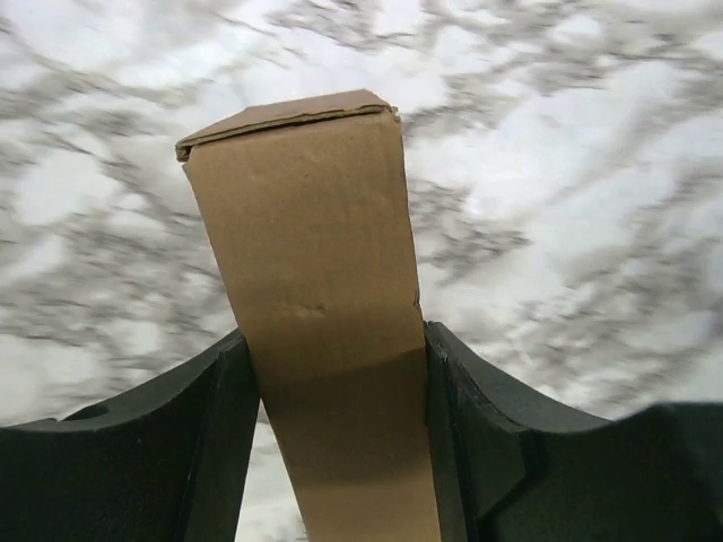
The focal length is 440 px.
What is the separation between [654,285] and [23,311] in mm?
416

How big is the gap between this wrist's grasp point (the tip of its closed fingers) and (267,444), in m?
0.167

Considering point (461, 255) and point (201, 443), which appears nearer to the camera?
point (201, 443)

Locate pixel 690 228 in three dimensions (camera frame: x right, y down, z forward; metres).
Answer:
(0.241, -0.036, 0.324)

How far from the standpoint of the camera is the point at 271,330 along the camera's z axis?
121mm

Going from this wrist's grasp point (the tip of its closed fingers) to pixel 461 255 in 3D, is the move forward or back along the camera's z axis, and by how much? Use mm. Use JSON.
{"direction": "forward", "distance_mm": 146}

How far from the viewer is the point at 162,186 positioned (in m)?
0.261

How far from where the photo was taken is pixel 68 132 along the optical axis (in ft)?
0.823

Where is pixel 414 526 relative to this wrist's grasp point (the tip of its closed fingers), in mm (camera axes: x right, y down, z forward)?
(24, 70, 6)

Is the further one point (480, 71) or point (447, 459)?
point (480, 71)

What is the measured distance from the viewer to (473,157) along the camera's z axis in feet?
0.960

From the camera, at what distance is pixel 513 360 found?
0.306m

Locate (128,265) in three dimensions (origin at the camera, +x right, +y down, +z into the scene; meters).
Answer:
(-0.141, -0.007, 0.260)

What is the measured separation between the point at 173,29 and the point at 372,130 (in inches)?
8.84

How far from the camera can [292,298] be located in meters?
0.117

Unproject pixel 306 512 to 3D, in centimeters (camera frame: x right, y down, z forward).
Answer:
(-2.0, 8.1, 15.1)

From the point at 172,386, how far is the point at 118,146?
220 millimetres

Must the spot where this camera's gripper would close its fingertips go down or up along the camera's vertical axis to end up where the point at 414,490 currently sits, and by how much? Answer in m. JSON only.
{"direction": "down", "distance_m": 0.053}

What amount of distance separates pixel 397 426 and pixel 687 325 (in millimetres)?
301

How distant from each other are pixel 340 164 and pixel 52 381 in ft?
0.824

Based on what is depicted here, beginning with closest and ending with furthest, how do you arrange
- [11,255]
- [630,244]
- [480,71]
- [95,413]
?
1. [95,413]
2. [11,255]
3. [480,71]
4. [630,244]

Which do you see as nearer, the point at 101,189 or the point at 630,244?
the point at 101,189

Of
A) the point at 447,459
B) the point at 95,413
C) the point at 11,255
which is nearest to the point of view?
the point at 95,413

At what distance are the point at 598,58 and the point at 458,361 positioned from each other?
29.8cm

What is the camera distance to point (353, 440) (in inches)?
5.46

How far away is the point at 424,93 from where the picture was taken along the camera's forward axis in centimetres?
28.5

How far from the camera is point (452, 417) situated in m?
0.100
